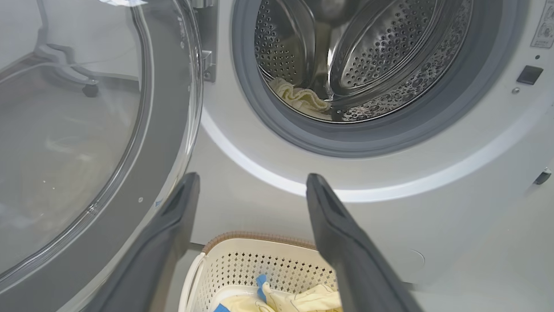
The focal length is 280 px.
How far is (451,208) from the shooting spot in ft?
1.560

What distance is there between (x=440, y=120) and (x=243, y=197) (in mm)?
320

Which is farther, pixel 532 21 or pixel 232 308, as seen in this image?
pixel 232 308

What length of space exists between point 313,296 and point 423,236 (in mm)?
222

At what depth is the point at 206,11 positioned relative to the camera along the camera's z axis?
32.4 centimetres

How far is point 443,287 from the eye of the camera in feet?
2.124

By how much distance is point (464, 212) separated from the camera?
1.577 feet

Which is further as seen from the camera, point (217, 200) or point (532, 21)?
point (217, 200)

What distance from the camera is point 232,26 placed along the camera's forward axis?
1.111ft

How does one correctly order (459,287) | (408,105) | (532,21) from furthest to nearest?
(459,287)
(408,105)
(532,21)

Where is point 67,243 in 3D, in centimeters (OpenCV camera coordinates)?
(-19.0, 8.0, 24.0)

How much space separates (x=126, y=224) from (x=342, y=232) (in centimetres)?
23.8

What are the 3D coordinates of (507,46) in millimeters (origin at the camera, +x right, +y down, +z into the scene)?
(266, -127, 329)

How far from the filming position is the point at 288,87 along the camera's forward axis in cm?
63.7

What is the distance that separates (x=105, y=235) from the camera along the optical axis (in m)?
0.249

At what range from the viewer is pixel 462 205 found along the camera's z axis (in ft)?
1.538

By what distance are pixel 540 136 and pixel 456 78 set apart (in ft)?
0.421
